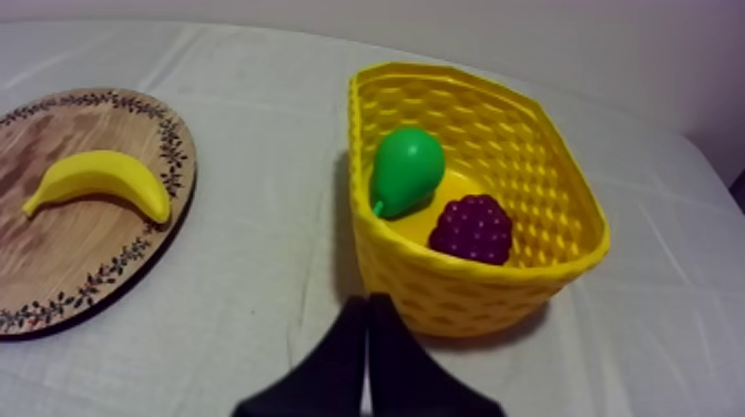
[request] how wide would u say the green pear is
No need to be exact.
[reply] approx. 6 centimeters
[request] How much distance lies between the basket at x=488, y=299 and the banana at x=100, y=181, point to point? No need to be exact.
[reply] approx. 30 centimeters
[request] Taking depth into account, what's the distance between the board at x=67, y=266 and the green pear at x=405, y=169? No need to be exact.
[reply] approx. 28 centimeters
